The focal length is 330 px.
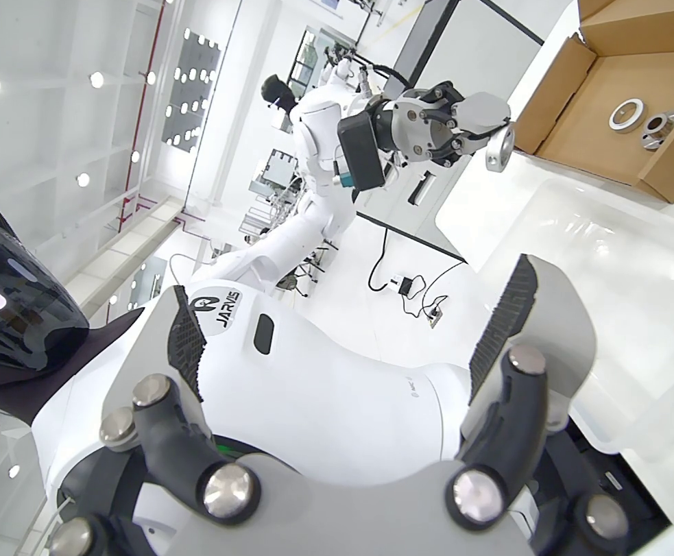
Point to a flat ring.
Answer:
(625, 116)

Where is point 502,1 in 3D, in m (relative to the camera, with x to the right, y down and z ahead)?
(1.333, -2.257, 2.447)

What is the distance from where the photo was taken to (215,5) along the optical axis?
17.057 feet

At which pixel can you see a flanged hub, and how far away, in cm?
(658, 127), 37.7 cm

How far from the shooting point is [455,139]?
12.93 inches

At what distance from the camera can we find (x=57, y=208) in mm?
5015

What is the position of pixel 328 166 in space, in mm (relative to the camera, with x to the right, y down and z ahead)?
(-18, -159, 476)

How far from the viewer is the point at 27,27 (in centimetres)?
346.7

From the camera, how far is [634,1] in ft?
1.432

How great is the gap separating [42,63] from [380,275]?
478.1 cm

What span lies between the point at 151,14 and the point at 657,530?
7.412m

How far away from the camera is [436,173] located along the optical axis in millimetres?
1063

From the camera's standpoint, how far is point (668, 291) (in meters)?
0.330

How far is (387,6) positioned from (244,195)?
12.604 ft

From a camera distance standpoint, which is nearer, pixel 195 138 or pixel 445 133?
pixel 445 133

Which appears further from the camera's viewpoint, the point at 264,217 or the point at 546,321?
the point at 264,217

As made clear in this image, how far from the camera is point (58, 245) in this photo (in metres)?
5.256

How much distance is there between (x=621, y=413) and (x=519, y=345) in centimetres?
39.8

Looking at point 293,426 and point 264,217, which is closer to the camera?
point 293,426
